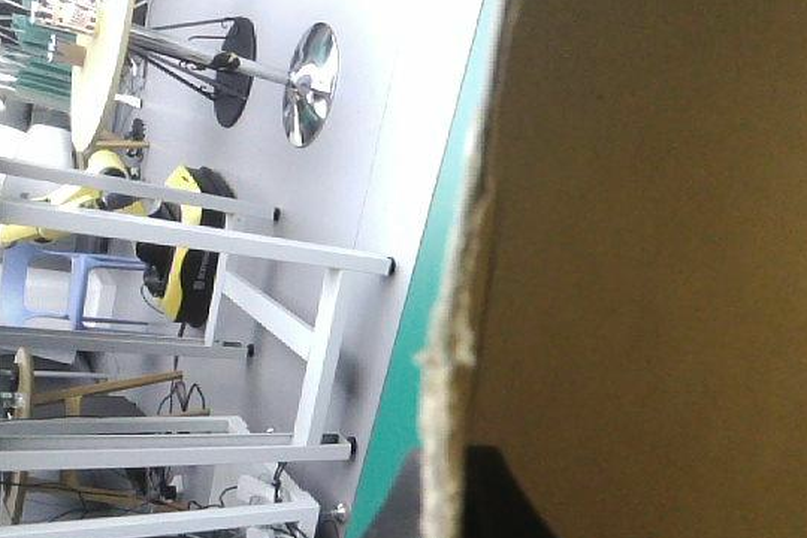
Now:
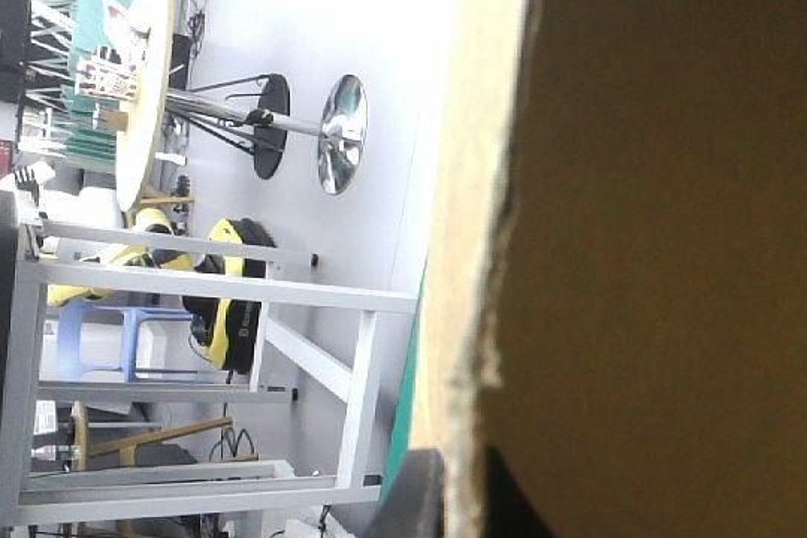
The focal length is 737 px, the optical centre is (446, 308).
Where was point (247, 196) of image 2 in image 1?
[206, 143]
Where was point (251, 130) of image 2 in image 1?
[214, 75]
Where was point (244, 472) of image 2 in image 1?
[195, 427]
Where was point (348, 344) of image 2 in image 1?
[311, 301]
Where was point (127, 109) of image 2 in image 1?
[85, 44]
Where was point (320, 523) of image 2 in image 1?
[274, 480]
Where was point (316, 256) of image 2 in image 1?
[278, 209]
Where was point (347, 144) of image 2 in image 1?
[316, 95]
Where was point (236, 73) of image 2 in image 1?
[200, 14]
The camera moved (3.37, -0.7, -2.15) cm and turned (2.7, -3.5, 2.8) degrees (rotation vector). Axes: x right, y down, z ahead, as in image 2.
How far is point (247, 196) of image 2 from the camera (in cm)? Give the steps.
Same point in image 1: (206, 143)
Lens distortion: small
With the camera's turn undone = (206, 143) rotated by (-2.7, 3.5, -2.8) degrees = (250, 192)
Shift in y = 192 - 196 = -4 px, too small to triangulate
Depth by eye ~ 419.8 cm
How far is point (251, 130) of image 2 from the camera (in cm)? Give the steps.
Same point in image 1: (214, 75)
Lens distortion: small
With the camera's turn undone = (214, 75) rotated by (-2.7, 3.5, -2.8) degrees = (255, 126)
Shift in x = 255 - 251 = 4 px, too small to triangulate
Depth by eye ~ 408.6 cm
